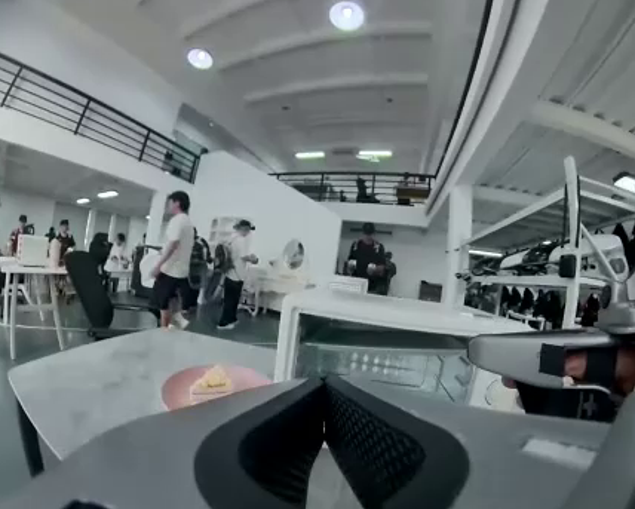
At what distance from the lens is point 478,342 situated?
0.133m

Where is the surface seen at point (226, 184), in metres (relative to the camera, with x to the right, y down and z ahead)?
(-1.972, -1.516, 4.597)

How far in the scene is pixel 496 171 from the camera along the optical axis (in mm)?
2412

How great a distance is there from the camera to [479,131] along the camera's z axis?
1.635 m

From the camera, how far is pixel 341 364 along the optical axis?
0.581 metres

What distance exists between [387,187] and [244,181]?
3399mm

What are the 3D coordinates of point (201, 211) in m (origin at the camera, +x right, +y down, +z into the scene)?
(-2.569, -0.962, 4.642)

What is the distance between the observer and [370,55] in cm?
363.1

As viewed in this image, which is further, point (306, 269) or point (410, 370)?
point (306, 269)

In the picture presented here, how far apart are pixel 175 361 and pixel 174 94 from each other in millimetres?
6186

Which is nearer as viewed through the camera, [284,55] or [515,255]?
[515,255]

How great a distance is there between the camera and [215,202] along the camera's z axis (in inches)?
180.09

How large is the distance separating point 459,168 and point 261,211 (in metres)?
3.396

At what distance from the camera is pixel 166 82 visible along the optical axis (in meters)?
3.875

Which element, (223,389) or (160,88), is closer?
(223,389)

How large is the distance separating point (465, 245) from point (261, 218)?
344.7 centimetres

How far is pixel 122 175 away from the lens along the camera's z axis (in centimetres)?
344.4
